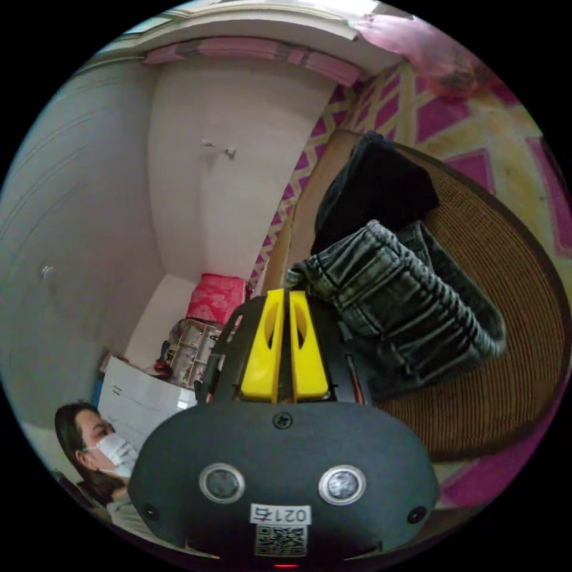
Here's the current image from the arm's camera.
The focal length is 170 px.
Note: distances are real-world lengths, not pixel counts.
What distance is there between the spot at pixel column 404, row 233 and the spot at pixel column 435, row 227? A rough figure will do. Write numbers in words.
Answer:
six centimetres
Which is nearer to us in this shot, the spot at pixel column 185, row 211 or the spot at pixel column 404, row 233?
Answer:
the spot at pixel column 404, row 233
Note to self: check how much farther the spot at pixel column 186, row 166 is from the camera than the spot at pixel column 435, row 227. A rough figure will do. Write numbers in words.
Answer:
one hundred thirty-three centimetres
Please tell me the depth of the spot at pixel column 242, row 162 as seen from the camera. A rough figure will do. Write numbers in words.
Answer:
one hundred fifty-four centimetres
What is the true 3D distance from the spot at pixel column 155, row 319 to the spot at pixel column 186, row 166? A rough figure will do. Write numbers in words.
Answer:
two hundred eighty centimetres
From the viewpoint of this shot, is the spot at pixel column 155, row 319 under 200 centimetres away?
Answer:
nope
Estimate how far the spot at pixel column 242, row 162 lies from the spot at pixel column 185, row 211 in the physical scene. A rough figure will do. Write numbers in words.
Answer:
one hundred eighteen centimetres
